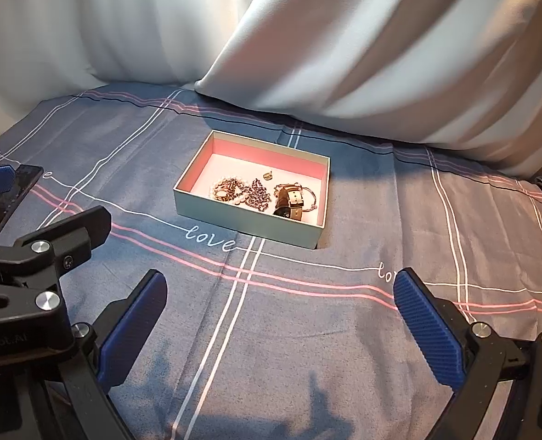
- I'd like the distance from the camera to the spot at pixel (375,286). Tell me briefly.
- Along the camera's viewing axis, the spot at pixel (375,286) is 13.0 inches out.
- camera to the spot at pixel (505,165) longer than camera to the spot at pixel (488,122)? True or false?
- True
- Where along the depth axis is the spot at pixel (61,174), counting from the camera? Tell me briefly.
- The range from the camera to the spot at pixel (61,174) is 15.8 inches.
- Give me the depth of the spot at pixel (91,54). Tell me briefly.
- Looking through the camera, the spot at pixel (91,54) is about 20.6 inches away.
